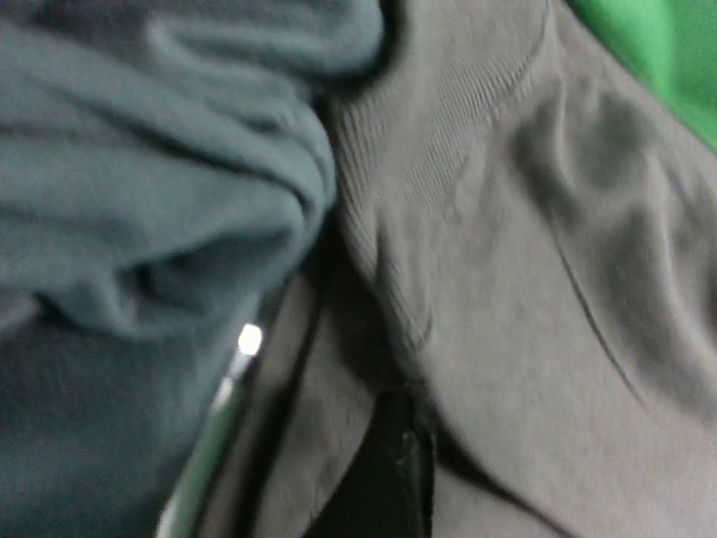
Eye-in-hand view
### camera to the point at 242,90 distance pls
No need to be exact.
9 centimeters

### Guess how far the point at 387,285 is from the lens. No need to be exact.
13 centimeters

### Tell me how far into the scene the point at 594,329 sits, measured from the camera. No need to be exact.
19 centimeters

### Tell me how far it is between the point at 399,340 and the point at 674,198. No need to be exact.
11 centimeters

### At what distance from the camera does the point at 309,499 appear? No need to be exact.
13 centimeters

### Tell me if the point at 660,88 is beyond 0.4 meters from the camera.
No

